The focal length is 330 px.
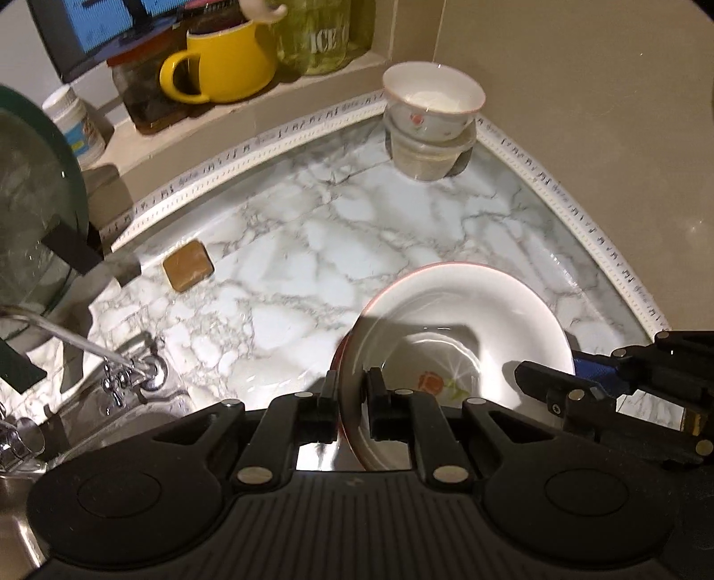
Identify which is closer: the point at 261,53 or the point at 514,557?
the point at 514,557

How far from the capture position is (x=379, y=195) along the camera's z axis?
0.393 metres

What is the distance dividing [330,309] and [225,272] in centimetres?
12.3

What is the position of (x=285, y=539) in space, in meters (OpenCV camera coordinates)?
(-0.011, 0.039, 0.043)

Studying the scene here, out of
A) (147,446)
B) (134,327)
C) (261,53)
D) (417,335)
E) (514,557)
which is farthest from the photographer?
(134,327)

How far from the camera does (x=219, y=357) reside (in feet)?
1.009

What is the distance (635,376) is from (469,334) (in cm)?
9.7

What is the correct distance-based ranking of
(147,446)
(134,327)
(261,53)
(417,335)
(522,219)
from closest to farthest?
1. (147,446)
2. (417,335)
3. (261,53)
4. (134,327)
5. (522,219)

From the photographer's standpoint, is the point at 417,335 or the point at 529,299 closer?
the point at 529,299

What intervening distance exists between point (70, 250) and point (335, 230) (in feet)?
0.927

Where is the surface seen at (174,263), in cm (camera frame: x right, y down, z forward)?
(-19.9, -3.7, 33.2)

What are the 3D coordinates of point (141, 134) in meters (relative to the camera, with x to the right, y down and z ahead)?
(-0.221, -0.169, 0.267)

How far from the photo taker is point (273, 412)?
0.299 feet

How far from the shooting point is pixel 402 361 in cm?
18.1

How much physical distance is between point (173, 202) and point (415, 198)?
0.281 meters

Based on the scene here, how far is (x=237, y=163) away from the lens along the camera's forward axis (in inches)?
13.16

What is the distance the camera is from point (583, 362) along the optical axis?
13.7 cm

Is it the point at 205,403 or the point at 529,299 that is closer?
the point at 529,299

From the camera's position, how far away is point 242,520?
4.6 centimetres

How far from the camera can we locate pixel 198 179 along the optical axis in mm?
321

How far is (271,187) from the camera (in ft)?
1.273

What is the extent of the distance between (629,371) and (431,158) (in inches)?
12.74

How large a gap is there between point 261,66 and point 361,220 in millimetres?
205
